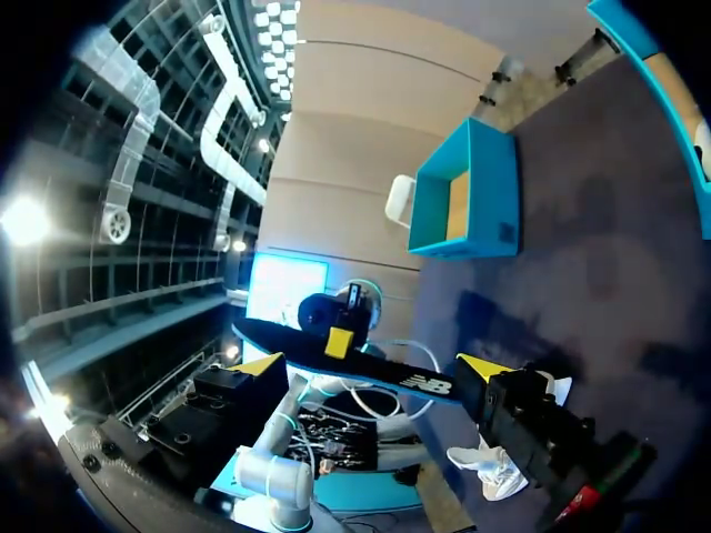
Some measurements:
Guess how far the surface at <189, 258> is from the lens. Looks like 14ft.
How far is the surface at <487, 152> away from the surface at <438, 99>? 6ft or so.
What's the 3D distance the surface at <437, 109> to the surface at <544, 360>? Best guess: 8ft.
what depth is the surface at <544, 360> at Maybe 1ft.
